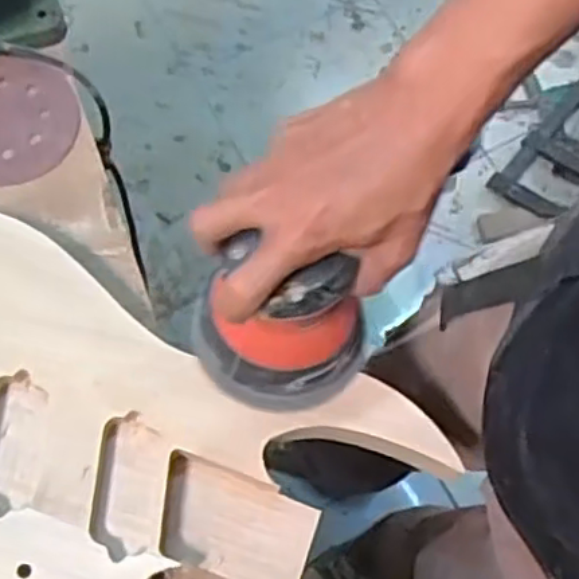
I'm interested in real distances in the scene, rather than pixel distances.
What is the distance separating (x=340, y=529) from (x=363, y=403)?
74.7cm

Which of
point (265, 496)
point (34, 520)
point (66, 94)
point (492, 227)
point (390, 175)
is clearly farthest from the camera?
point (492, 227)

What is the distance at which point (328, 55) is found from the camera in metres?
1.538

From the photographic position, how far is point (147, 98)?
4.839 ft

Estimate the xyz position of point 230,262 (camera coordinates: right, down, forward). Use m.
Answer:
(-0.032, -0.015, 0.444)

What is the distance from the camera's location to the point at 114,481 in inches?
21.39

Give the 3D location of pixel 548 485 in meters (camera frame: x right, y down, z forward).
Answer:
(0.142, 0.108, 0.454)

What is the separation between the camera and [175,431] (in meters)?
0.537

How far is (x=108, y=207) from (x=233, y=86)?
91.4 cm

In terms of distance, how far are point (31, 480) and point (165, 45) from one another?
113.2cm

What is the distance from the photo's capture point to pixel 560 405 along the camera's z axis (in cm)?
43.6

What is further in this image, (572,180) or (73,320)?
(572,180)

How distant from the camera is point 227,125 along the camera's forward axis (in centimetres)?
148.4

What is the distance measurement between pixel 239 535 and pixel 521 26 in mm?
359

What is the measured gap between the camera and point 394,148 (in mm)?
419

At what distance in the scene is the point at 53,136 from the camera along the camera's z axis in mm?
659

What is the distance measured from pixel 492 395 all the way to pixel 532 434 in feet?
0.209

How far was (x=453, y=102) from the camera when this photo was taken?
1.331 feet

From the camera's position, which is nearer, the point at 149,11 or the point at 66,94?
the point at 66,94

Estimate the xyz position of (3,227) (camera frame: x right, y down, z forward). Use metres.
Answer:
(-0.208, -0.045, 0.583)

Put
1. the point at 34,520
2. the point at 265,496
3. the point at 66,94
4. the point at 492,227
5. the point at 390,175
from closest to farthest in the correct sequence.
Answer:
the point at 390,175
the point at 34,520
the point at 265,496
the point at 66,94
the point at 492,227

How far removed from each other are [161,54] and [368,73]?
39.3 centimetres
